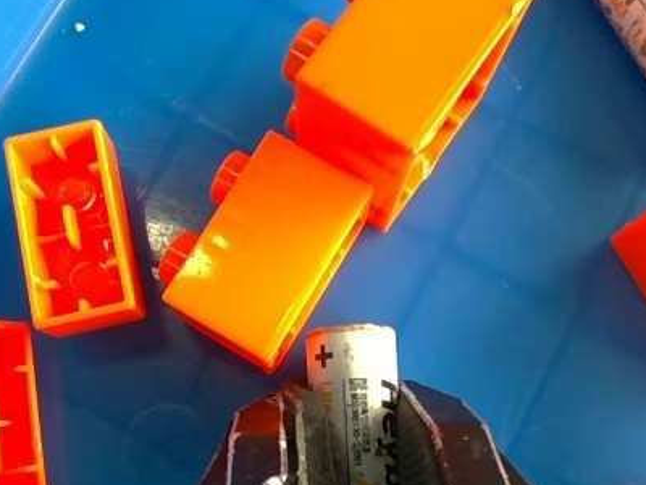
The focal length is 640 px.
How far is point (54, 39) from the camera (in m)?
0.13
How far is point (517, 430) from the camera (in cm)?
11.7
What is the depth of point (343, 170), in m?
0.10
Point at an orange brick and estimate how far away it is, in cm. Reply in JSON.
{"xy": [257, 267], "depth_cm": 10.0}
